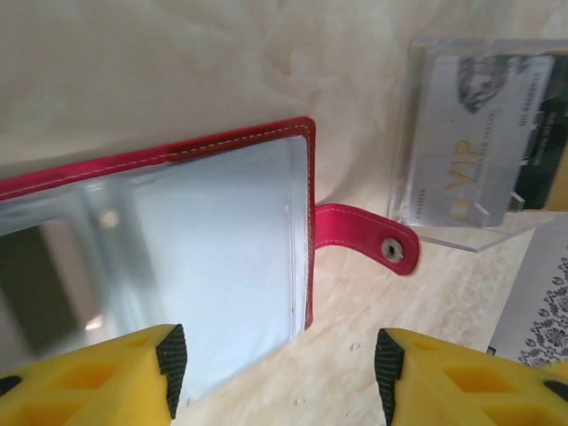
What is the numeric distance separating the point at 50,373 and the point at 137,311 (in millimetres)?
39

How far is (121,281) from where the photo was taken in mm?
98

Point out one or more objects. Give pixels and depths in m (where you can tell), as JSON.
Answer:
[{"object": "clear sleeve", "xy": [417, 133]}, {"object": "grey-silver card", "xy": [461, 151], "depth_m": 0.180}, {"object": "pale table", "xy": [178, 72], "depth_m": 0.097}, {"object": "card holder", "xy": [223, 231], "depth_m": 0.114}]

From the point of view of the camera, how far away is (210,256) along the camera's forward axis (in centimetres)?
11.4

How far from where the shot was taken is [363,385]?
265mm

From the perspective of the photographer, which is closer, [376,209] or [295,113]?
[295,113]

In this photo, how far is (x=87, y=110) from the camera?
0.281 feet

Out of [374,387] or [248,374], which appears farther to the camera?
[374,387]

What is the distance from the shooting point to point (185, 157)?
0.343 feet

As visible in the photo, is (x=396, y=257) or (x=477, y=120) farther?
(x=477, y=120)

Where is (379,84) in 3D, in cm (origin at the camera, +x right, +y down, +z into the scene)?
(4.6, -5.9, 15.8)

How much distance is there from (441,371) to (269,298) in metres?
0.079

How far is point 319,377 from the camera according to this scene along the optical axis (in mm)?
213

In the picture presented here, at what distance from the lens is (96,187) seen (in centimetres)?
9.1

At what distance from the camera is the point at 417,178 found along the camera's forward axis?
190 millimetres

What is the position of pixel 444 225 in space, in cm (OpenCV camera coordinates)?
(9.4, 0.6, 19.7)

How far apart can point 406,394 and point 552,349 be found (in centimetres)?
66.3

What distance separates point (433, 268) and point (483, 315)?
255 mm
